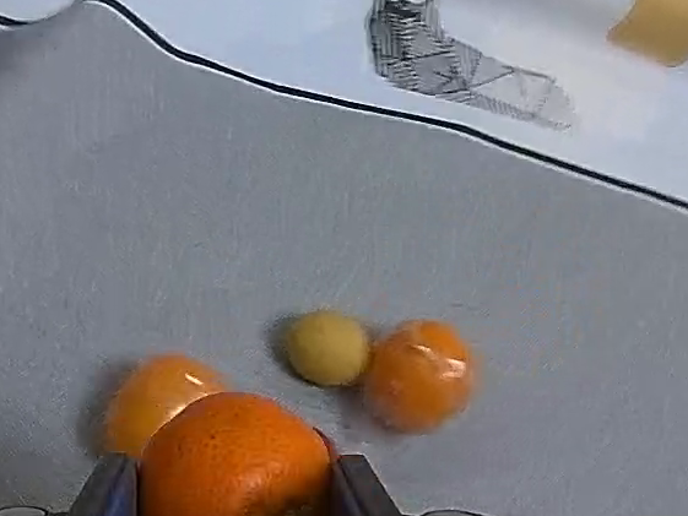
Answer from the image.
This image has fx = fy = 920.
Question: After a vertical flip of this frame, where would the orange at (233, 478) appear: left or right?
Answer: left

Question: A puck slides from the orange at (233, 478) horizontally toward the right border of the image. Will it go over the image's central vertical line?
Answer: yes

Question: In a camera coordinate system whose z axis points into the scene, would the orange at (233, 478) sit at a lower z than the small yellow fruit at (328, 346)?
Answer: yes

